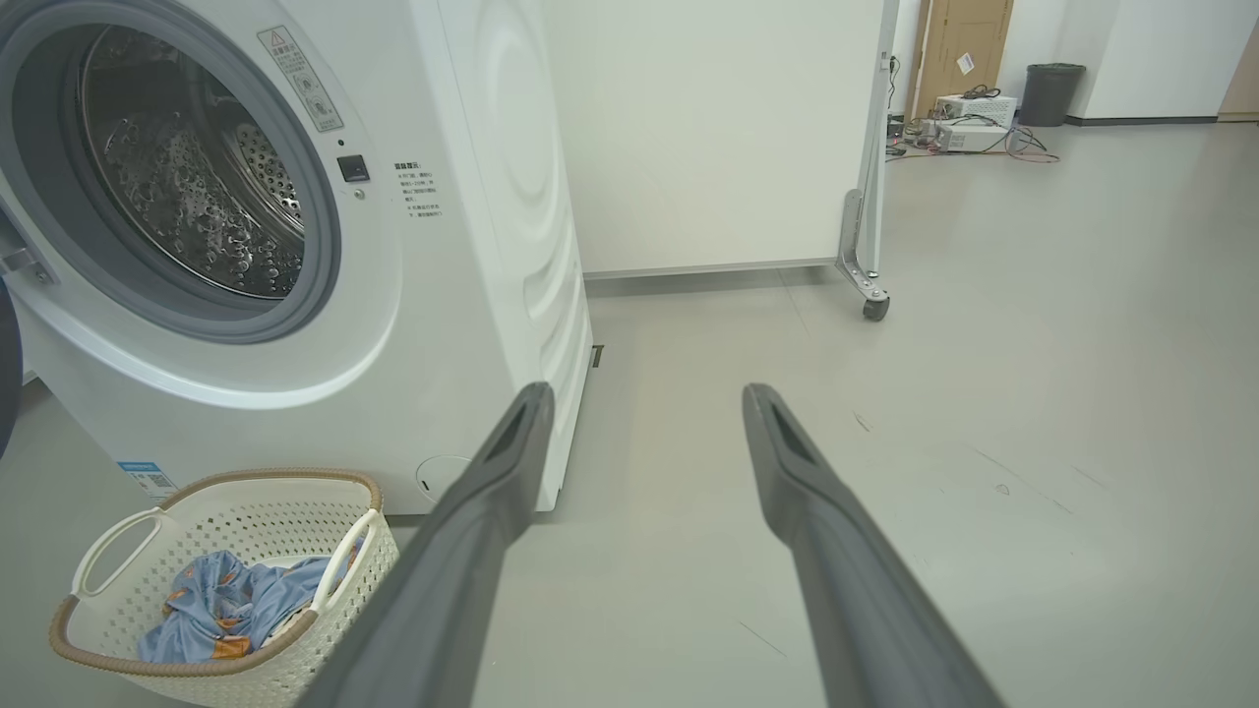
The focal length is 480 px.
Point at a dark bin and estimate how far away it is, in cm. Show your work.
Location: (1050, 93)
Edge pixels: (1024, 88), (1071, 100)
Size in pixels = √((1071 − 1024)² + (100 − 88)²) = 49 px
Physical size ≈ 22.8 cm
Distance = focal length × physical size / size in pixels = 480 × 22.8 / 49 = 223.3 cm
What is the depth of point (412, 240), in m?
0.435
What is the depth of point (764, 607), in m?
0.535
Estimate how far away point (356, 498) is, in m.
0.579
